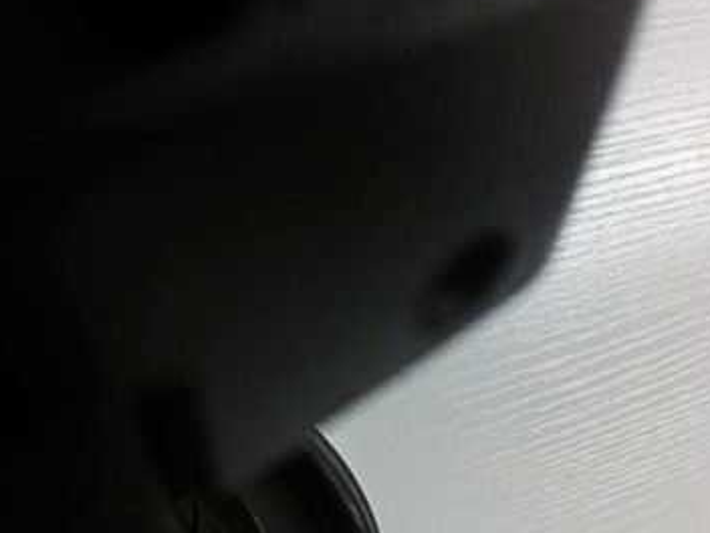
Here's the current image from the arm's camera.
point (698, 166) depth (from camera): 22.5 centimetres
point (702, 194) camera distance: 22.4 centimetres
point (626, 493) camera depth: 21.4 centimetres
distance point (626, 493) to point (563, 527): 2.5 centimetres
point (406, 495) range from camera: 21.3 centimetres
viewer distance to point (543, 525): 21.3 centimetres
